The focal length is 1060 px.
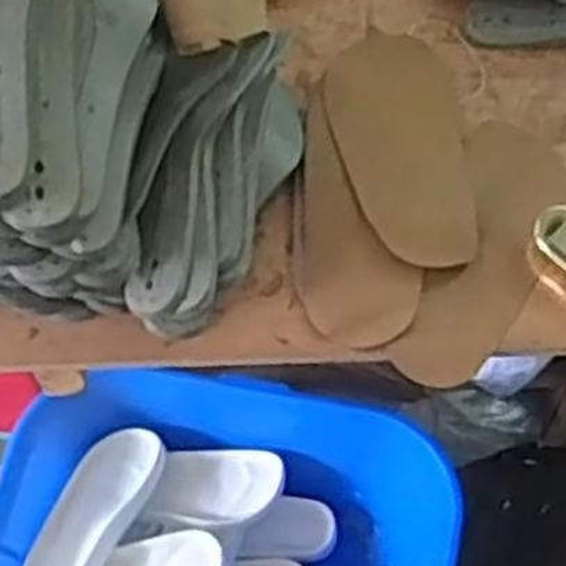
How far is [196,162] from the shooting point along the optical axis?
0.818 m

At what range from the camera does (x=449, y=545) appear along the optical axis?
3.593 ft

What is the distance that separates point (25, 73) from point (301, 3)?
0.386m

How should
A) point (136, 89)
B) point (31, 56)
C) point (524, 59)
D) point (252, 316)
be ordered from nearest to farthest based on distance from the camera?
point (31, 56) → point (136, 89) → point (252, 316) → point (524, 59)

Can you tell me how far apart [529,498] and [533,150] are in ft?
2.349

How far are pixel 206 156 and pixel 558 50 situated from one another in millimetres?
355

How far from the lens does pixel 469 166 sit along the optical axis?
926 mm

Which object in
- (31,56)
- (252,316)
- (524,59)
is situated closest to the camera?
(31,56)

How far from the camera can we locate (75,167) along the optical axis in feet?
2.349

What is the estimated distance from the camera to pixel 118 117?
759 mm

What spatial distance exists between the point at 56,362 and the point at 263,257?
18.7cm

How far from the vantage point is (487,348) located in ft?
2.730

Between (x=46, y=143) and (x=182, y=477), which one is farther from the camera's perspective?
(x=182, y=477)

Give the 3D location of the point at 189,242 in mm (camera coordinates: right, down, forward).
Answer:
(-71, -29, 816)

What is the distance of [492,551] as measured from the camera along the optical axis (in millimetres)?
1470

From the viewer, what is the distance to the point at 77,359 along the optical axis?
0.833 metres

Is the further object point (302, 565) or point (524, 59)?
point (302, 565)

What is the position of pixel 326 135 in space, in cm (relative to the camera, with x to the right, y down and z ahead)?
(3.6, -12.1, 91.2)

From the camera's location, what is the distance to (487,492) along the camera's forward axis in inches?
59.38

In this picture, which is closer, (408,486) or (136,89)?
(136,89)

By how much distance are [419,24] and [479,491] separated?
2.489 ft

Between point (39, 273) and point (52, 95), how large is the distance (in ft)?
0.404

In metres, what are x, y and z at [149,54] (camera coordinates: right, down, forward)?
(-0.094, -0.158, 0.772)
